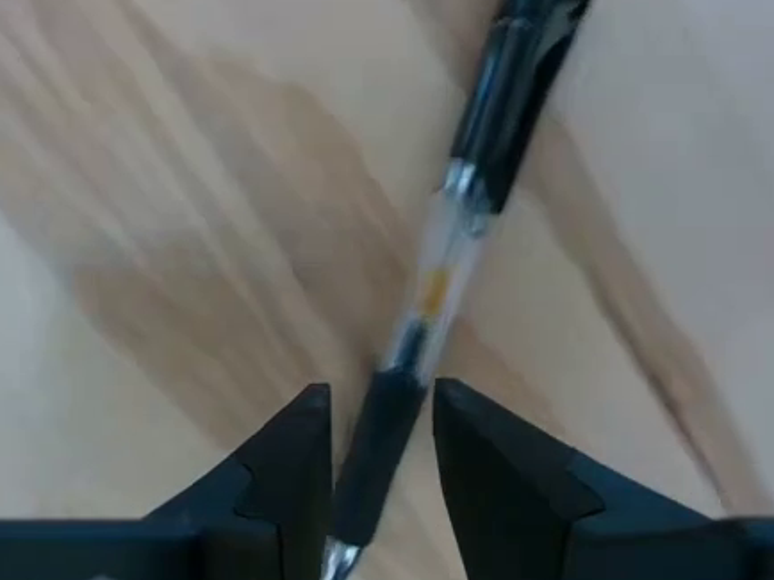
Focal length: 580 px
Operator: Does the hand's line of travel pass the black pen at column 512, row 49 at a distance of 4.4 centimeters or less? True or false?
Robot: False.
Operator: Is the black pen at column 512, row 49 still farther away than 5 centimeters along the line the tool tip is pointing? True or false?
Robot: False.
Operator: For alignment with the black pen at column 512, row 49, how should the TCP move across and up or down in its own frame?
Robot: Right: 2.5 centimeters; up: 6.4 centimeters.
